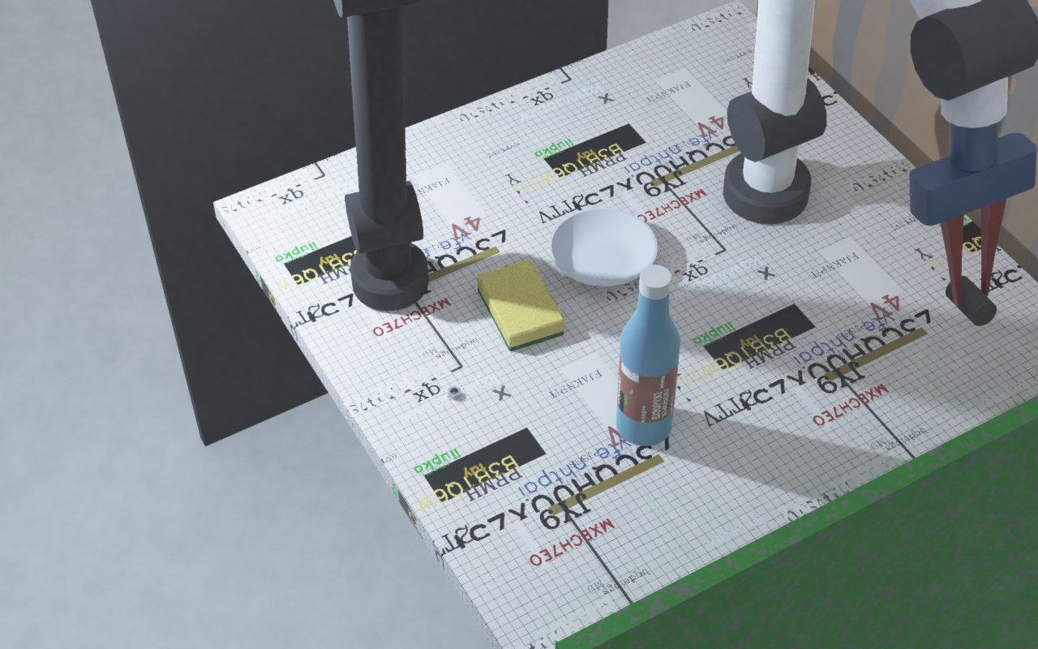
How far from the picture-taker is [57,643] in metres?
2.600

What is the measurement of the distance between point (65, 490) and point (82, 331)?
0.351 m

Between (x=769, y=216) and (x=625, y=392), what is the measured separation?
14.34 inches

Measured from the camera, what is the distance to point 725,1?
11.888 feet

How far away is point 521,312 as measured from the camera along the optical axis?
72.92 inches

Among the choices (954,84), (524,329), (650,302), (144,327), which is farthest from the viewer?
(144,327)

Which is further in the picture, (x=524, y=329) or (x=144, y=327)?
(x=144, y=327)

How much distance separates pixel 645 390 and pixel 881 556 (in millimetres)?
286

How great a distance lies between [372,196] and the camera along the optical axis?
1.762 meters

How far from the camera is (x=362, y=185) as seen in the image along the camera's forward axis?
1.760m

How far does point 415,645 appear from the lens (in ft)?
8.508

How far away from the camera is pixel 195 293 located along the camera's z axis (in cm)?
258.6

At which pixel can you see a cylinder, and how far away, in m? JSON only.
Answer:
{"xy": [974, 303], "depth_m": 1.671}

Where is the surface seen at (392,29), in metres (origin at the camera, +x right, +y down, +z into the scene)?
(-0.117, -0.272, 1.546)

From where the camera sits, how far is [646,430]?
1743mm

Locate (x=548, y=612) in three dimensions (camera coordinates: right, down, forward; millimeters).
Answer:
(29, 281, 1632)

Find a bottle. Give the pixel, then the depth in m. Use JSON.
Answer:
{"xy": [649, 363], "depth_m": 1.661}

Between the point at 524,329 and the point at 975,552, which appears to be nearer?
the point at 975,552

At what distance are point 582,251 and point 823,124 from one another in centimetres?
30.9
